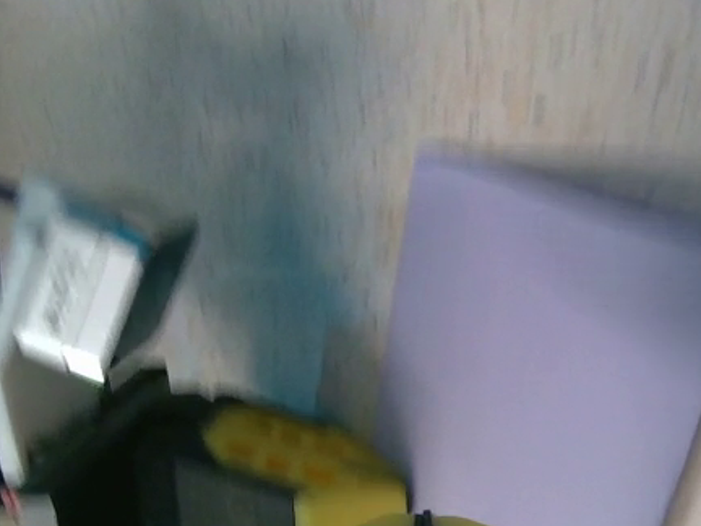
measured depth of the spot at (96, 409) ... 7.9 in.
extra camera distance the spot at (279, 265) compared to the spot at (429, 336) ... 2.4 in.
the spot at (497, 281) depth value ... 6.3 in.
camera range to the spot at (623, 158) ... 5.1 in.
